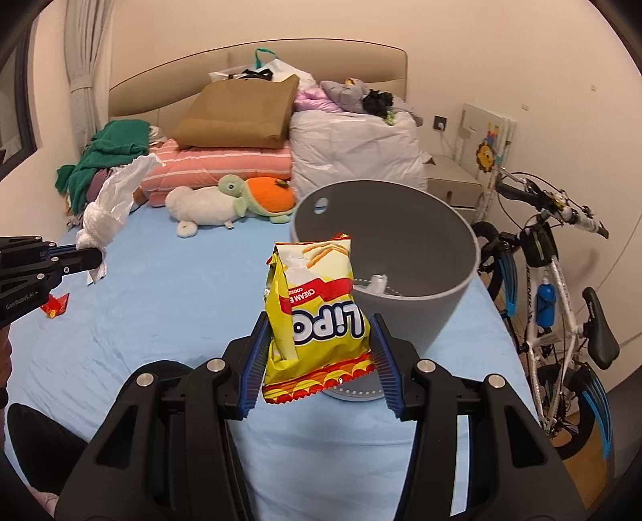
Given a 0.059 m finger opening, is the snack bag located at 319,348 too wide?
No.
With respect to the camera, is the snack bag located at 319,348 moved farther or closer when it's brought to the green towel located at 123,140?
Farther.
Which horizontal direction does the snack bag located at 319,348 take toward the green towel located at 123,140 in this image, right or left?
Left.
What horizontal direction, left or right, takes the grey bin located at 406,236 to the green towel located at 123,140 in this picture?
Left.
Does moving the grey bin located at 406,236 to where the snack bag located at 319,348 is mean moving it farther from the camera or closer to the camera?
Closer.
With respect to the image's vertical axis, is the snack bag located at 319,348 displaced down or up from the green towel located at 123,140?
Down.
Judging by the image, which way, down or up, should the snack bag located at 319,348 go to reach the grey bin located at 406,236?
Up.
